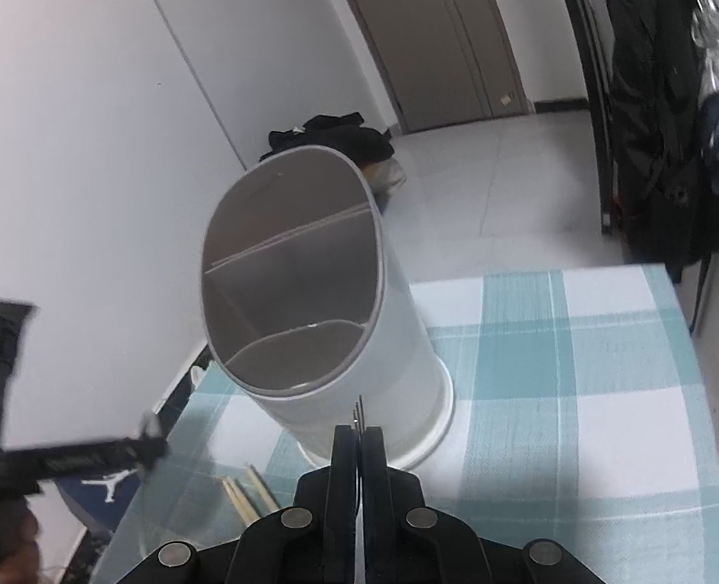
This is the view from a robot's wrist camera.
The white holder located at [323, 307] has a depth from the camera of 23 cm.
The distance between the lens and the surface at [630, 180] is 41 cm.
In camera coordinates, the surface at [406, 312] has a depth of 20 cm.
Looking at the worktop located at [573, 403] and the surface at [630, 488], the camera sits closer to the surface at [630, 488].
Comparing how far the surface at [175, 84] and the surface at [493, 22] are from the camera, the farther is the surface at [493, 22].
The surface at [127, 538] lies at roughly 25 cm from the camera.
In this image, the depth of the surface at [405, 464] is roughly 22 cm.
